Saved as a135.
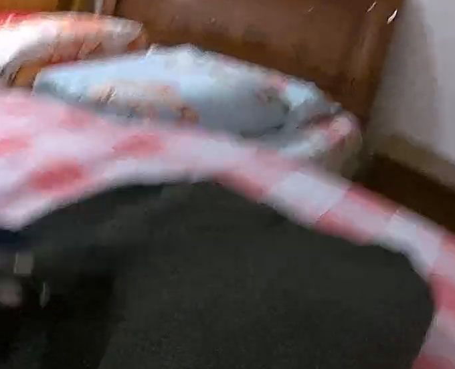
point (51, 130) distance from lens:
0.5m.
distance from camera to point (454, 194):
1.3m.
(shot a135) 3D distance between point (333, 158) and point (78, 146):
1.1m.
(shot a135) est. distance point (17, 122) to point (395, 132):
1.5m.
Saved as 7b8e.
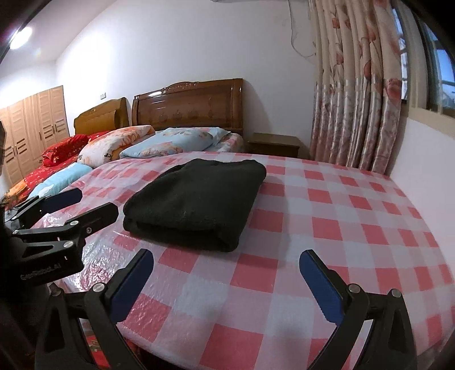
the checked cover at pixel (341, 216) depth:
0.3m.
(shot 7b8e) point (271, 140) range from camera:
1.6m.
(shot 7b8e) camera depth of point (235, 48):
1.3m.
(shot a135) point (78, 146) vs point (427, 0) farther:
Point (427, 0).
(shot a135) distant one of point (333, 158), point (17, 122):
Point (333, 158).
